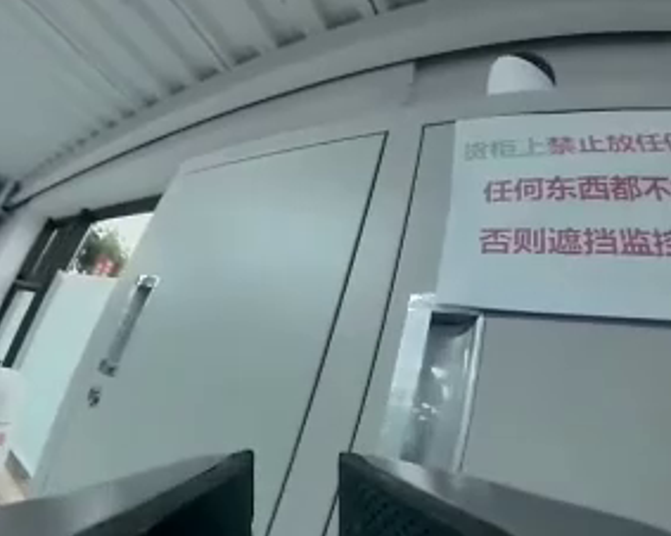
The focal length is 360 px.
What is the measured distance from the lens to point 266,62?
1.35 m

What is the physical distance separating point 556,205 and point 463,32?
1.06 metres

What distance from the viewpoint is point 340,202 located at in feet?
0.89

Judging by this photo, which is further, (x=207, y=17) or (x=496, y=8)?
(x=207, y=17)

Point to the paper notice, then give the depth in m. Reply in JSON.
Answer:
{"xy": [620, 219], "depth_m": 0.174}

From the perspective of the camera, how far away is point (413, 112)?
29.1 centimetres

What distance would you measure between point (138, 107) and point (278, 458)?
89.76 inches

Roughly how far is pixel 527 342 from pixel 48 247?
3.89m

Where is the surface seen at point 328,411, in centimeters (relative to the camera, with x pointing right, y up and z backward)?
(-0.3, -8.0, -19.0)

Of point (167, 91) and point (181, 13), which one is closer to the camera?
point (181, 13)

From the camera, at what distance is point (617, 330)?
149 millimetres

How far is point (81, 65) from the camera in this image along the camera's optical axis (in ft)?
5.20

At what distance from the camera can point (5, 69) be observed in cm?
162.9

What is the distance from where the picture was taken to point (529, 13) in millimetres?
857

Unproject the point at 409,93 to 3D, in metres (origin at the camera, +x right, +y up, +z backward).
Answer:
(0.236, 0.545, -1.067)

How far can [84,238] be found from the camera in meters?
2.50

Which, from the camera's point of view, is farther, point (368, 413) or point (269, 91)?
point (269, 91)

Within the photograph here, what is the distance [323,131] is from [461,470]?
0.974 ft
